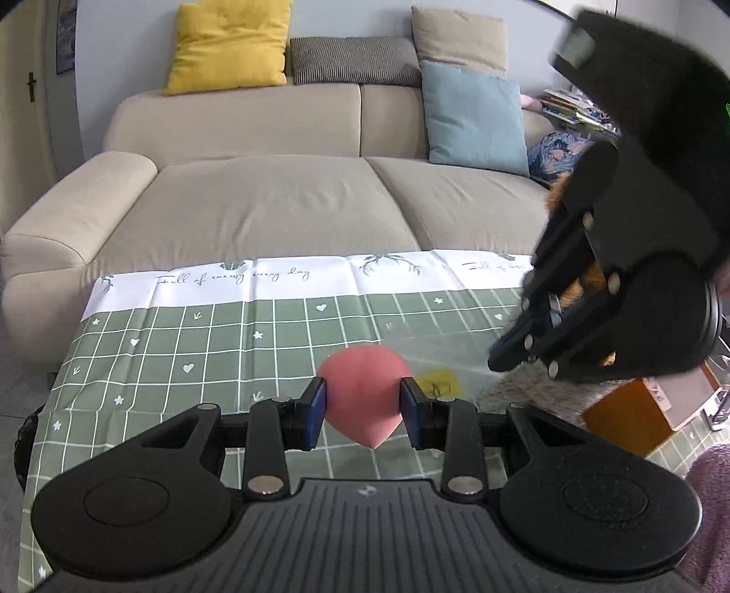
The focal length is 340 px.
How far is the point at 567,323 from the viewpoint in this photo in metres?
0.145

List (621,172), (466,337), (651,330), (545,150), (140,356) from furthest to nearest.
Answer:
(545,150), (466,337), (140,356), (621,172), (651,330)

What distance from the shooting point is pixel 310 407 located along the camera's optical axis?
11.0cm

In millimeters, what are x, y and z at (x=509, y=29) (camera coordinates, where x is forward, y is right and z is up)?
(1061, 644, 1254)

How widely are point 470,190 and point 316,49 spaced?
75.6 cm

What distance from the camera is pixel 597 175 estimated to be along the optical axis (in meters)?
0.134

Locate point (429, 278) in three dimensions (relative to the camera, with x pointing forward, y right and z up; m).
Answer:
(0.581, 0.107, 0.048)

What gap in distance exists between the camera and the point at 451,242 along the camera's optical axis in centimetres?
70.5

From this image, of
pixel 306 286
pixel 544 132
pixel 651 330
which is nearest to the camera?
pixel 651 330

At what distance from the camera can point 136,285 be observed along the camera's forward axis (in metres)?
0.486

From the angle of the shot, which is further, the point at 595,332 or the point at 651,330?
the point at 595,332

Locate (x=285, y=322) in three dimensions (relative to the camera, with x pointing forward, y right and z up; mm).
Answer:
(464, -114, -23)

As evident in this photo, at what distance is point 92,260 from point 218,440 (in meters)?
0.742

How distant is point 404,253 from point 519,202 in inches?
19.38

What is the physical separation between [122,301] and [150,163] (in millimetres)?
742

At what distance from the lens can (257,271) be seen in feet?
1.790

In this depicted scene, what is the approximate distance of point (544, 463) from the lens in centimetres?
6.2

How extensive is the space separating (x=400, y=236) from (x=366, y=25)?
996 millimetres

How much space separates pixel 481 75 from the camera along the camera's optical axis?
1.027m

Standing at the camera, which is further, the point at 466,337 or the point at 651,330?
the point at 466,337

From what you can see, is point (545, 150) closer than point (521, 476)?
No

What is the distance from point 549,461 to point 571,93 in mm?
1846

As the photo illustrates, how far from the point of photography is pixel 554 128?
1.258 m
